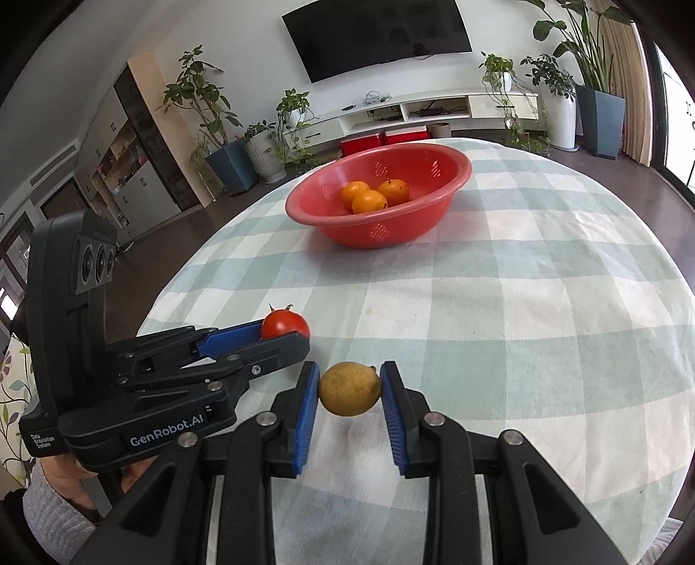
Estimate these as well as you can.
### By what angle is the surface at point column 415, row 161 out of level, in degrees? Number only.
66

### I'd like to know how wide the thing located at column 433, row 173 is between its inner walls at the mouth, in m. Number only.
0.181

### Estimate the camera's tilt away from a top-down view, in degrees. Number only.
50

